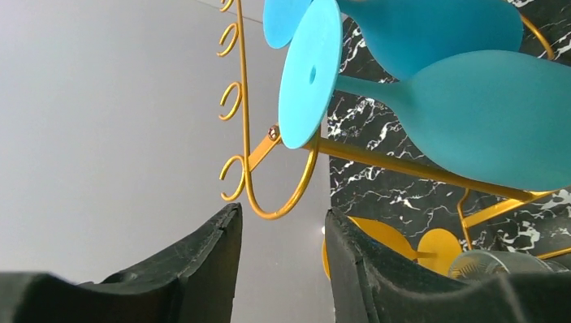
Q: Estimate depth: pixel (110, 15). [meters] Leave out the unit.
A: 0.654
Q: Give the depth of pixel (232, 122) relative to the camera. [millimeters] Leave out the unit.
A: 706
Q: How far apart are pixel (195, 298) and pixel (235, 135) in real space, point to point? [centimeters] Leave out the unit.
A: 63.8
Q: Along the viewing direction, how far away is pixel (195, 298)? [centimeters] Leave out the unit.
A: 7.3
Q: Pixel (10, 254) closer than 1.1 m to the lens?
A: Yes
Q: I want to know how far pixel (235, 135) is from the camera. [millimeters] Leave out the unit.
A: 701
